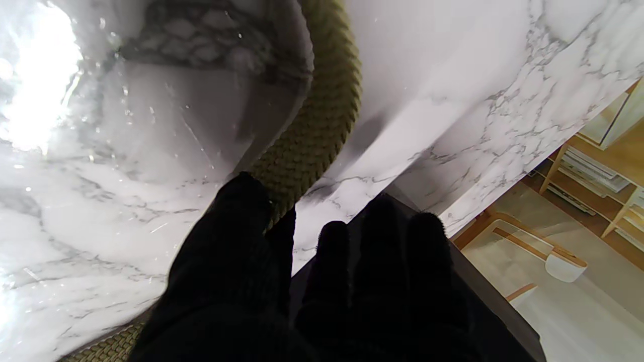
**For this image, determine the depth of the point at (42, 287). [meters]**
roughly 0.121 meters

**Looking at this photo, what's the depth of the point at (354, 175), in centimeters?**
roughly 18.1 centimeters

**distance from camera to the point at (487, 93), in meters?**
roughly 0.191 meters

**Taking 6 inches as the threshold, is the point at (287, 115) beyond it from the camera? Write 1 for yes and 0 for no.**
0

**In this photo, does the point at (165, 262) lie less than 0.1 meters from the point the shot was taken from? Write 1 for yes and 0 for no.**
0

